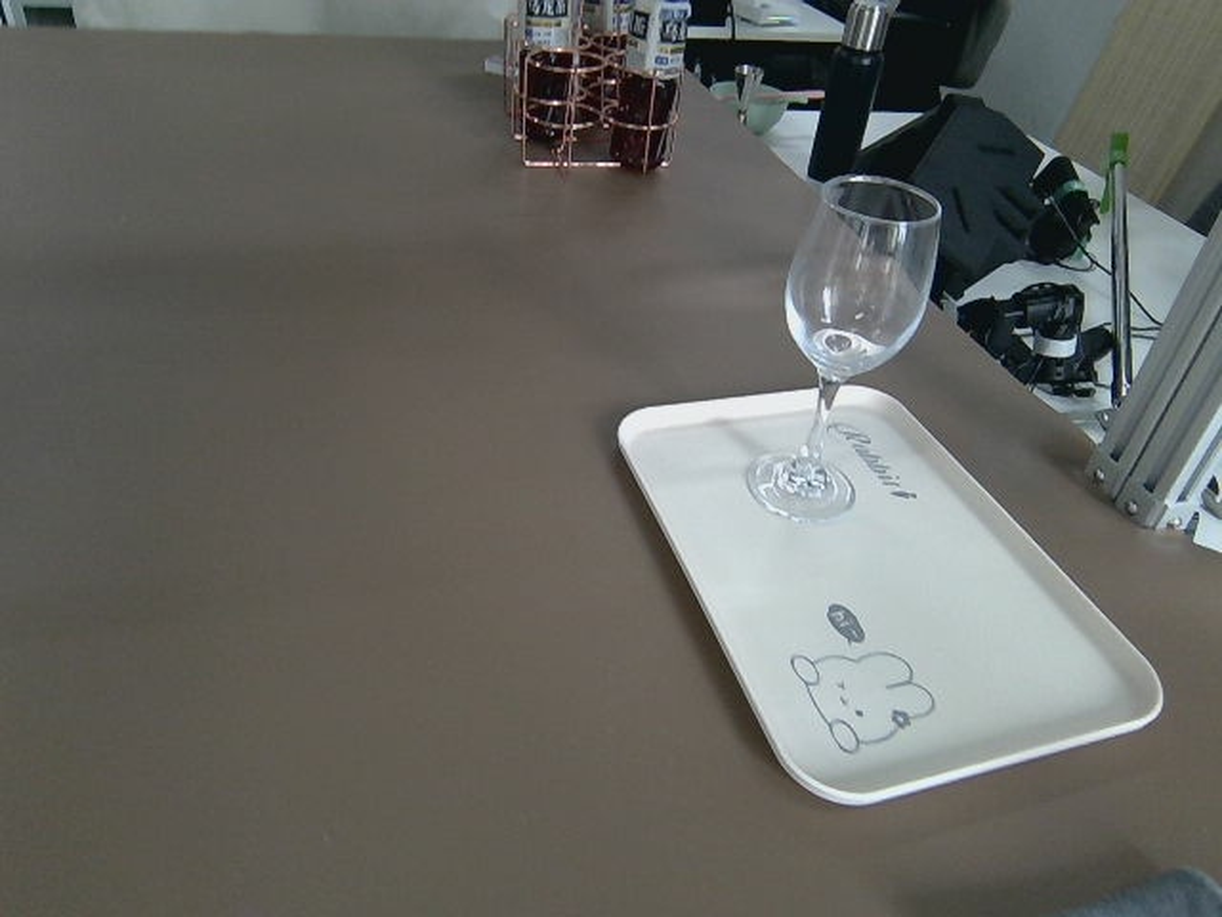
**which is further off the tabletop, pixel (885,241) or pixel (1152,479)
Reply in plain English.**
It's pixel (885,241).

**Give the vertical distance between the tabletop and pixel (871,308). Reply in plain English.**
Its height is 154 millimetres.

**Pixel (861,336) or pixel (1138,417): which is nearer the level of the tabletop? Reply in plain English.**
It's pixel (1138,417).

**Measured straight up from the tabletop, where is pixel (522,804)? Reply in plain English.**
It's 0 millimetres up.

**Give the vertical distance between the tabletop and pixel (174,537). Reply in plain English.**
Its height is 0 millimetres.

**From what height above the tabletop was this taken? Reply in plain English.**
It's 365 millimetres up.

